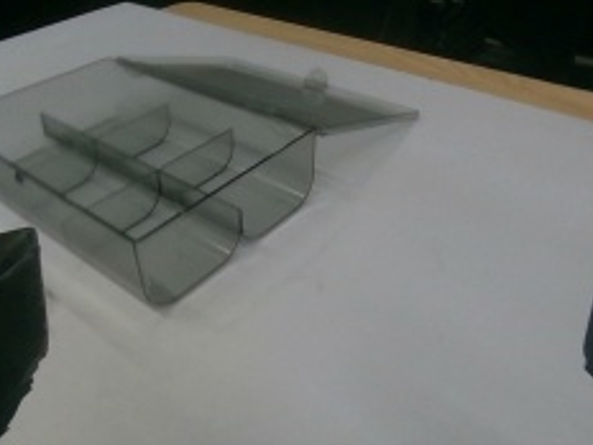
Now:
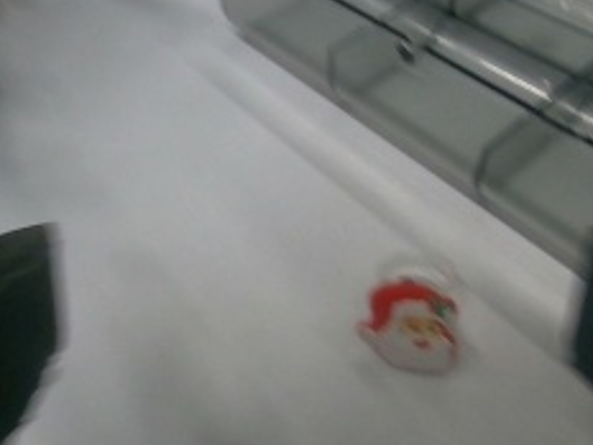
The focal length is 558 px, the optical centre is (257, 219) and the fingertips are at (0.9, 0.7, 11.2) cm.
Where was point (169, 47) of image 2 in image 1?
out of view
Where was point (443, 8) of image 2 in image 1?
[99, 161]
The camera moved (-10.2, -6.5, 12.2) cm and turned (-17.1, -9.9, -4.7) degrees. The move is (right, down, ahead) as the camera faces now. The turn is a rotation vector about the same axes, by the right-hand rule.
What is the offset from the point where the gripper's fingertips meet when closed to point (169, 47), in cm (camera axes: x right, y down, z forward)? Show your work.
Match in image 1: out of view, so can't triangulate
Depth by eye ≈ 22.6 cm
Right of the camera = (x − centre x) × depth / focal length = (169 − 257) × 22.6 / 558 = -3.6 cm
Down from the camera = (y − centre y) × depth / focal length = (47 − 219) × 22.6 / 558 = -7.0 cm
From the fingertips = (right, down, depth) − fingertips = (-3.6, -7.0, 22.6) − (0.9, 0.7, 11.2) = (-4.5, -7.7, 11.4) cm
Would the fingertips close on that exact spot? no
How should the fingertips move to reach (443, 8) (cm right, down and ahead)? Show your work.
Match in image 1: (99, 161)
Lens distortion: small
With the camera's turn undone = (99, 161) rotated by (17.1, 9.9, 4.7) degrees = (204, -23)
Shift in x = 204 − 443 = -239 px
Pixels from centre = 204 − 257 = -53 px
Depth = (focal length × move right − pixels from centre × move ahead) / shift = (558 × (-10.2) − (-53) × 12.2) / (-239) = (-5691.6 − (-646.6)) / (-239) = -5045 / (-239) = 21.1 cm
Right of the camera = (x − centre x) × depth / focal length = (443 − 257) × 21.1 / 558 = 7.0 cm
Down from the camera = (y − centre y) × depth / focal length = (8 − 219) × 21.1 / 558 = -8.0 cm
From the fingertips = (right, down, depth) − fingertips = (7.0, -8.0, 21.1) − (0.9, 0.7, 11.2) = (6.1, -8.7, 9.9) cm
Would the fingertips close on that exact spot? no
